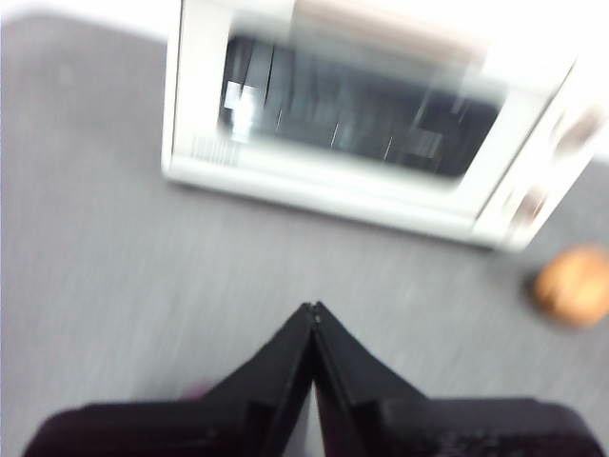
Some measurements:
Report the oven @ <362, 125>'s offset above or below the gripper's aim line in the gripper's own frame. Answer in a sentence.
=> Move 26 millimeters up.
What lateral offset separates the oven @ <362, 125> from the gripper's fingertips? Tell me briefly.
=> Something like 41 millimeters to the right.
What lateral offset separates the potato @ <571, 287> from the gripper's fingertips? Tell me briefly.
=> Something like 226 millimeters to the right.
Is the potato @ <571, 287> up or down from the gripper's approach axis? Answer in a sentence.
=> Move the gripper down.
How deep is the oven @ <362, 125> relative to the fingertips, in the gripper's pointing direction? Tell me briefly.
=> Around 266 millimeters forward.
